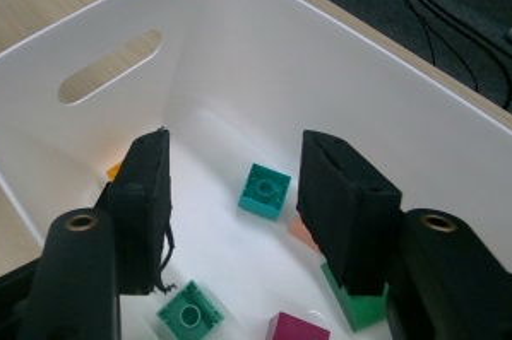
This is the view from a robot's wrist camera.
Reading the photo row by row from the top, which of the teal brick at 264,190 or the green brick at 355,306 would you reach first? the teal brick
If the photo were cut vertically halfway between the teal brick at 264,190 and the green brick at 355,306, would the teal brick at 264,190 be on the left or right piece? left
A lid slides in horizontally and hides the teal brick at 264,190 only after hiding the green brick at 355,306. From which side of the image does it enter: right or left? right
